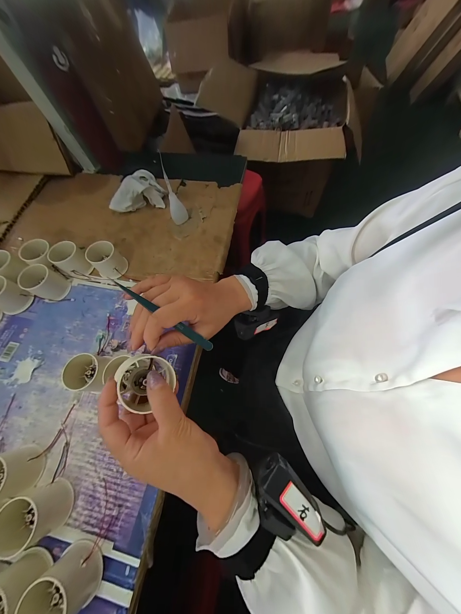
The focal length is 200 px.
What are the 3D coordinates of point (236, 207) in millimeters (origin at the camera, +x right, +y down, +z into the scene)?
(13, -226, 462)

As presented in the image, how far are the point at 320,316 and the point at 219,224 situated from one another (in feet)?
0.97

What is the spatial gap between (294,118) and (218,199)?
1191 mm

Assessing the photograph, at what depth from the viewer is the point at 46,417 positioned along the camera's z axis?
1.011ft

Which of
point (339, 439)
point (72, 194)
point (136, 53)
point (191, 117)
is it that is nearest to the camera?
point (339, 439)

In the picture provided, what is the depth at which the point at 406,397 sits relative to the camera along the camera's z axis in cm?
16.9

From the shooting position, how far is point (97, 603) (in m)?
0.23

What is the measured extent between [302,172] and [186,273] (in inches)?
42.56

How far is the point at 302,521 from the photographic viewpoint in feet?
0.57

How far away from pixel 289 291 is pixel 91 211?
1.615ft

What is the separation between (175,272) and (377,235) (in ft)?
1.05

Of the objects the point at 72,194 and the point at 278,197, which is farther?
the point at 278,197

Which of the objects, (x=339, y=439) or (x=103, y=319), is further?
(x=103, y=319)

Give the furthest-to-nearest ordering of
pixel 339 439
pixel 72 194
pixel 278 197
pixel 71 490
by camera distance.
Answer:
pixel 278 197 > pixel 72 194 > pixel 71 490 > pixel 339 439

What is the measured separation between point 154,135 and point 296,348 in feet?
3.18

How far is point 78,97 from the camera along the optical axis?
429 mm

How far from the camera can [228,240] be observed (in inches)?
16.72

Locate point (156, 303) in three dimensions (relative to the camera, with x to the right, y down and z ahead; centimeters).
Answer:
(-7.9, -0.3, 21.7)

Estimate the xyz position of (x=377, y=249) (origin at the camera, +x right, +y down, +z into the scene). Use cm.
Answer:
(17.1, -6.8, 23.6)

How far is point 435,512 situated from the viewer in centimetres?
13.7

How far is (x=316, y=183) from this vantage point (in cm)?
119.1

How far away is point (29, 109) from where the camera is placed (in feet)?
1.44

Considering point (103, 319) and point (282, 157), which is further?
point (282, 157)
